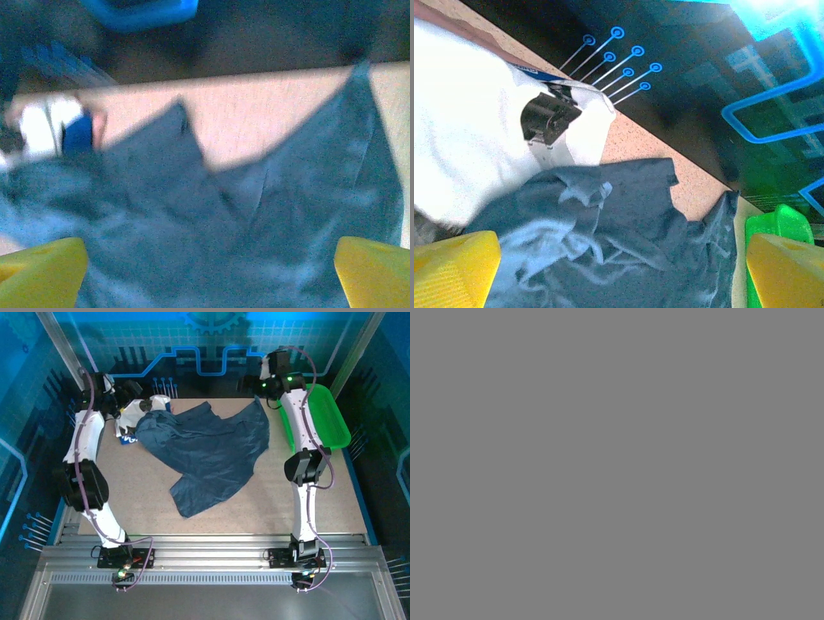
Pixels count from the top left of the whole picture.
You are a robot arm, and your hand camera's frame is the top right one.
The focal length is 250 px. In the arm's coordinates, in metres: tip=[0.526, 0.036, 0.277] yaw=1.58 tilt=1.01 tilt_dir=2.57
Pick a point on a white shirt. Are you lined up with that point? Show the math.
White shirt: at (472, 141)
Where the gripper would land if lowered vertically: (502, 238)
Error right in the image ≈ -0.034 m
Error up in the image ≈ 0.077 m
Image right, in the arm's axes = (cos(yaw), sin(yaw)) = (cos(1.58), sin(1.58)) = (-0.009, 1.000)
Image up, in the arm's axes = (-sin(yaw), cos(yaw)) = (-1.000, -0.009)
Move = error right × image right + error up × image up = -0.034 × (-0.009, 1.000) + 0.077 × (-1.000, -0.009) = (-0.077, -0.035) m
Target = tip + move = (0.526, 0.036) + (-0.077, -0.035) = (0.449, 0.001) m
Length of the move = √((-0.077)² + (-0.035)²) = 0.085 m
Lined up (within 0.02 m)? 0.085 ≥ 0.02, so no
